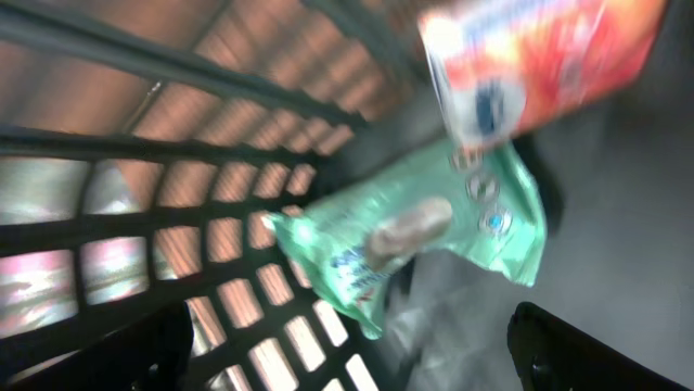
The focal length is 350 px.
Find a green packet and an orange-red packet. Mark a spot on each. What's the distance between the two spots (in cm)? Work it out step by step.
Green packet: pixel (418, 244), depth: about 16.0 cm
Orange-red packet: pixel (542, 59), depth: about 11.6 cm
Gap across the image: about 7.5 cm
Depth gap = 16.0 - 11.6 = 4.4 cm
Straight-line distance = sqrt(gap across the image^2 + depth gap^2) = sqrt(7.5^2 + 4.4^2) = 8.7 cm
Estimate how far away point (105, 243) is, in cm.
11.6
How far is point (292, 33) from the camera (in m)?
0.096
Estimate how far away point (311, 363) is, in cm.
17.3
